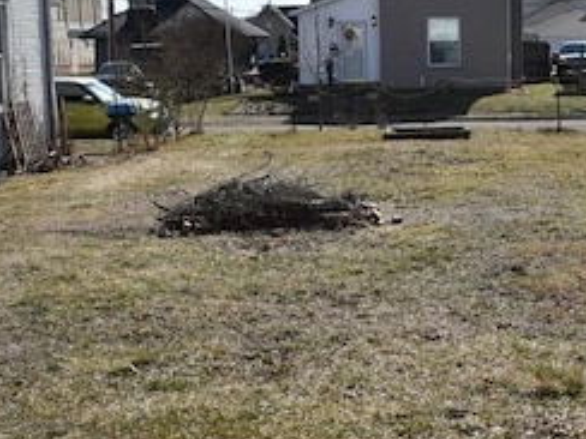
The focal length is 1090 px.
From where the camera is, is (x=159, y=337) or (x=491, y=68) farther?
(x=491, y=68)

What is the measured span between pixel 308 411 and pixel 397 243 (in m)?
4.88

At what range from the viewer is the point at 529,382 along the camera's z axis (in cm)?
597

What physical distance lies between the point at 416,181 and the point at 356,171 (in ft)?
5.23

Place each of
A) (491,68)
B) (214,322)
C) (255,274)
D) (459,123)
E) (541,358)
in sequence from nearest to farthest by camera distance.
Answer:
(541,358) < (214,322) < (255,274) < (459,123) < (491,68)

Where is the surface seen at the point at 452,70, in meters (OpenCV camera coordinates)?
(5.51, -5.14, 37.00)

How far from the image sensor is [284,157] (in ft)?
63.9

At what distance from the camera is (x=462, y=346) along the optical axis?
6.74m

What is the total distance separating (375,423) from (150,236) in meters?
6.35

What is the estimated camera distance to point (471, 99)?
34.3 m

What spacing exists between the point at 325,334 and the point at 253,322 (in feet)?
2.10

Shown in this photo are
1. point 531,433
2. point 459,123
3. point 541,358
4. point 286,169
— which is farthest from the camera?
point 459,123

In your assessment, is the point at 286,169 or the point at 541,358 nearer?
the point at 541,358

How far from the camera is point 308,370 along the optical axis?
6.42m

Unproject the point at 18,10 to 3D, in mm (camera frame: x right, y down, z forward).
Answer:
(-4835, -3721, 19864)

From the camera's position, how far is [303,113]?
33433 millimetres

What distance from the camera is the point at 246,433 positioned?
539 cm

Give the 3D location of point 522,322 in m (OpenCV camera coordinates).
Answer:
(1.57, 0.71, 7.34)

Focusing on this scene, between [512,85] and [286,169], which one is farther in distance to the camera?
[512,85]

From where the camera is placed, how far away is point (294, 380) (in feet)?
20.5

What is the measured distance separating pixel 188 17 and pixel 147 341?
53.0 meters

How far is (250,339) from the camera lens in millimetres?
7197

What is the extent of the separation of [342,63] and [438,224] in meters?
28.6
